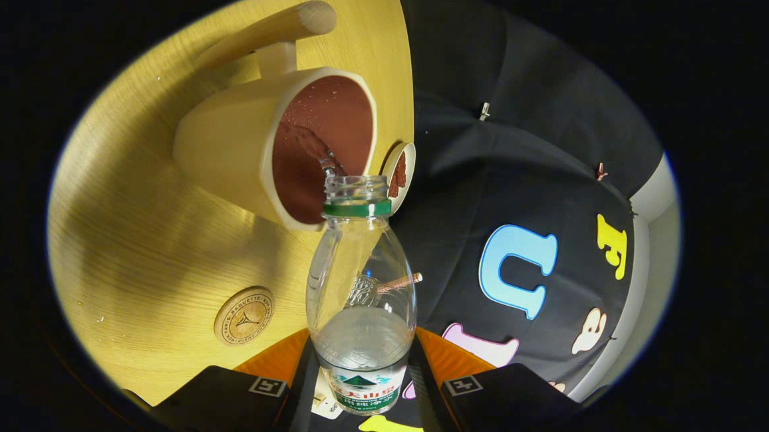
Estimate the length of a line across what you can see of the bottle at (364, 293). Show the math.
Real span ≈ 5.1 cm
Edges: (307, 295), (414, 292)
Span in the image = sqrt((414 - 307)^2 + (295 - 292)^2) = 107 px
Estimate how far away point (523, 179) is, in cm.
68.8
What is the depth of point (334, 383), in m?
0.105
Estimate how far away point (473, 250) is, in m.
0.633
